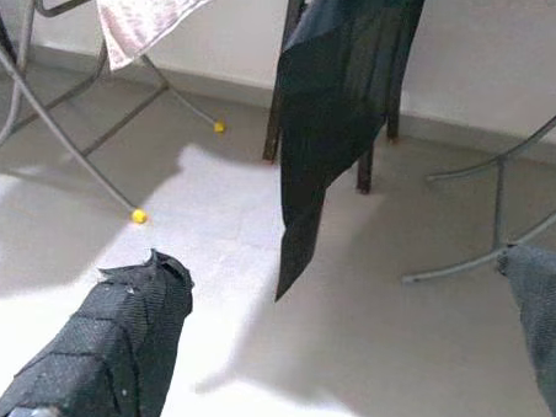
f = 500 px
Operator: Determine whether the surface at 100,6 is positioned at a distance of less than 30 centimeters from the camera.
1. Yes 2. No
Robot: 2
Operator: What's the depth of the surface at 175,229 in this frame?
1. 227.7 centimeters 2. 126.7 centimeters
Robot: 2
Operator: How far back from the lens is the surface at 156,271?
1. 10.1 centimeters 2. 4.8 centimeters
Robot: 1
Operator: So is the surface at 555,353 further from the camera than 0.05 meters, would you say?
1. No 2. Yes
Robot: 2
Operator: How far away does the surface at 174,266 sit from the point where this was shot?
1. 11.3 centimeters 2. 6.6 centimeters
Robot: 1
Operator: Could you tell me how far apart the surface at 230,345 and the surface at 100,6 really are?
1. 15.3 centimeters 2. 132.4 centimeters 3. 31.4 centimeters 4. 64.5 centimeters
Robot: 4
